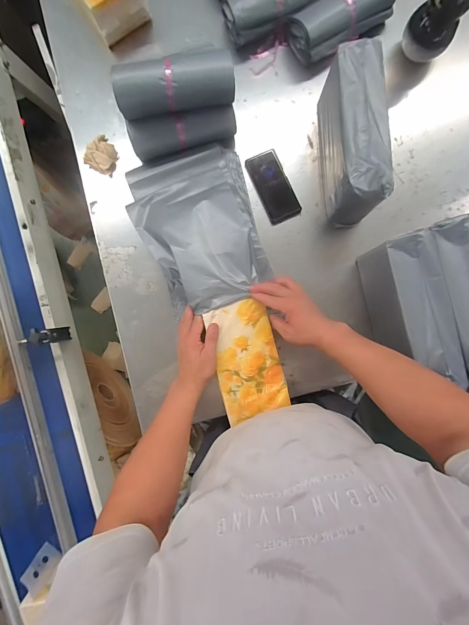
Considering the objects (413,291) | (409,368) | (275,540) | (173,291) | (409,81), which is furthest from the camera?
(409,81)

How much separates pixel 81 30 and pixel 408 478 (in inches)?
43.45

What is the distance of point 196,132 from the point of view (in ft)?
2.102

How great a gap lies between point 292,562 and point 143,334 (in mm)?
544

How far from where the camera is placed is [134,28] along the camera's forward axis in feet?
2.255

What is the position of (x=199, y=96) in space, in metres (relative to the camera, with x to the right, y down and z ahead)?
(-0.072, -0.435, 0.574)

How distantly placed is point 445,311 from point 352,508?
436 millimetres

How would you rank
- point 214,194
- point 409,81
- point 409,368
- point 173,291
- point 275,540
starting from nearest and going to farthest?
point 275,540, point 409,368, point 214,194, point 173,291, point 409,81

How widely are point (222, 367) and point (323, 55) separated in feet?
2.538

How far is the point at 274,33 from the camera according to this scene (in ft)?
2.251

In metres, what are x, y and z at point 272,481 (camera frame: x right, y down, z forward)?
(0.038, 0.173, 0.290)

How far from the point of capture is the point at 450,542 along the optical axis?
19.5cm

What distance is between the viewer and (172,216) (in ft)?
1.956

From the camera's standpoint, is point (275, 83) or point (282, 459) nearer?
point (282, 459)

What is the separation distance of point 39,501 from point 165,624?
36.27 inches

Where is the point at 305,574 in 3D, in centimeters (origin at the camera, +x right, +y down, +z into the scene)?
(4.9, 17.9, 19.5)

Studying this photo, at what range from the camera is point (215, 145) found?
668 mm

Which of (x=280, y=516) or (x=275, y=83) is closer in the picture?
(x=280, y=516)

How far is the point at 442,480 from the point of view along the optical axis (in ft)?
0.820

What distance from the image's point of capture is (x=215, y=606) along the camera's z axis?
19.3 centimetres

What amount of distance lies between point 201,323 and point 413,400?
1.226 feet

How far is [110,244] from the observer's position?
67.6cm

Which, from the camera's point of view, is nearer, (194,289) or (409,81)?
(194,289)
